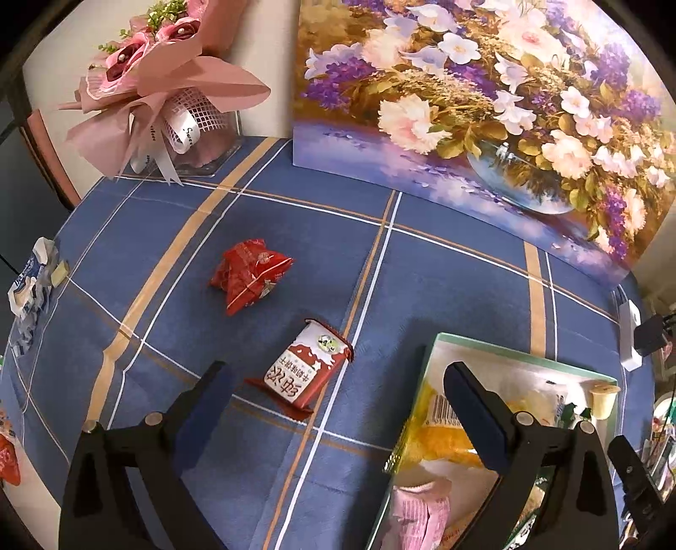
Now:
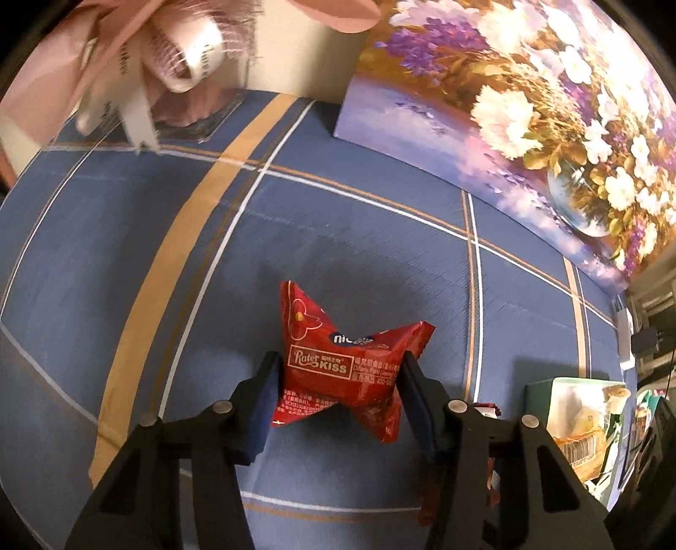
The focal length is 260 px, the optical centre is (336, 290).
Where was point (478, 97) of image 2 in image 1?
[379, 112]
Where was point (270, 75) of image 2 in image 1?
[261, 124]
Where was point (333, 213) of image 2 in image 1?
[274, 215]
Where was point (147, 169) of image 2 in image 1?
[174, 194]
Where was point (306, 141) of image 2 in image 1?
[272, 171]
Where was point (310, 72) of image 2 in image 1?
[284, 119]
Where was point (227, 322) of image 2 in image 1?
[200, 273]
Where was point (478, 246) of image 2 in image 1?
[392, 230]
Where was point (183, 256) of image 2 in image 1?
[186, 241]
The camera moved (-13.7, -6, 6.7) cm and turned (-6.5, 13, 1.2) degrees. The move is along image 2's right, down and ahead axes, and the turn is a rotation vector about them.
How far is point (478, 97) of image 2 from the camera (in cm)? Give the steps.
In image 1: (379, 112)
Lens distortion: too large to triangulate
Depth by eye ~ 16.1 cm
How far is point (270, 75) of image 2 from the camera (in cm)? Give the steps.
In image 1: (261, 124)
Lens distortion: too large to triangulate
Depth by eye ~ 23.1 cm
